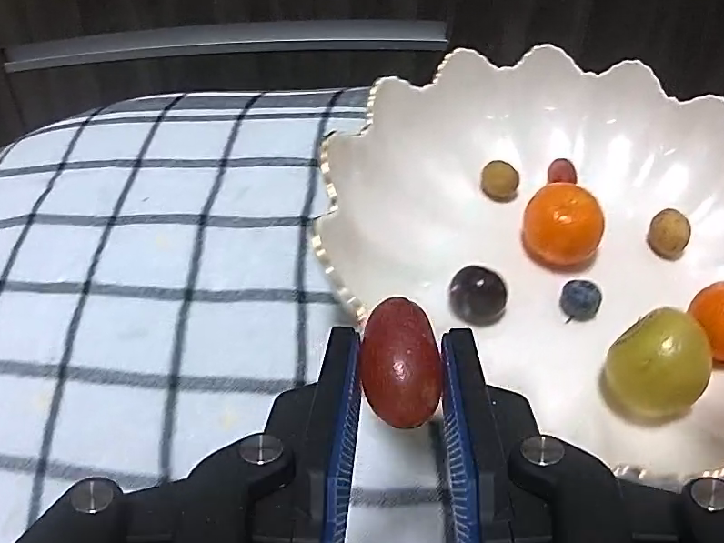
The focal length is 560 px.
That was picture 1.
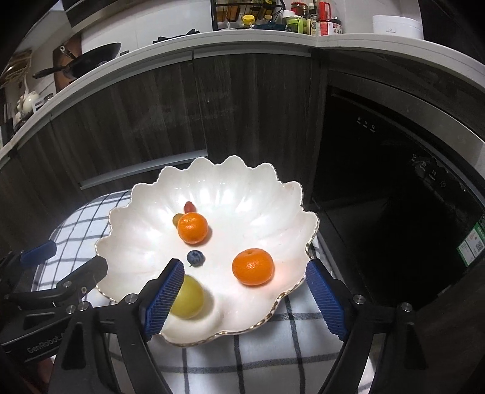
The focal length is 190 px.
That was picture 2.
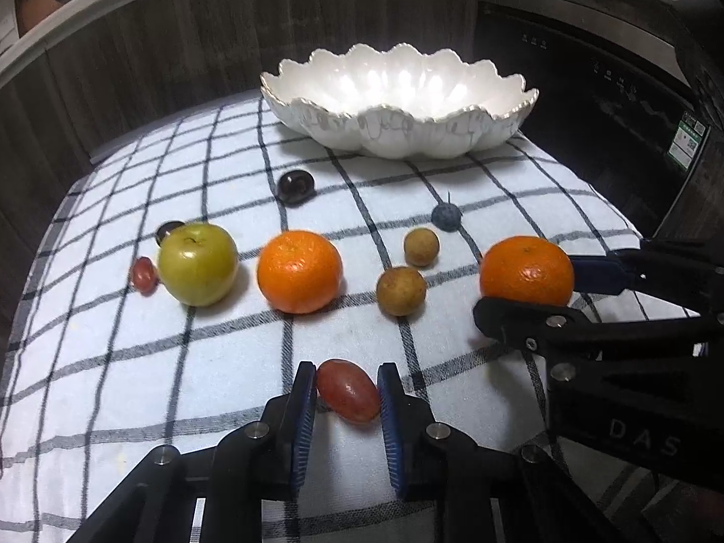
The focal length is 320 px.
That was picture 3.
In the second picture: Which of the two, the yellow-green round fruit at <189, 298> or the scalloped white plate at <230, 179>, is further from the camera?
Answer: It would be the scalloped white plate.
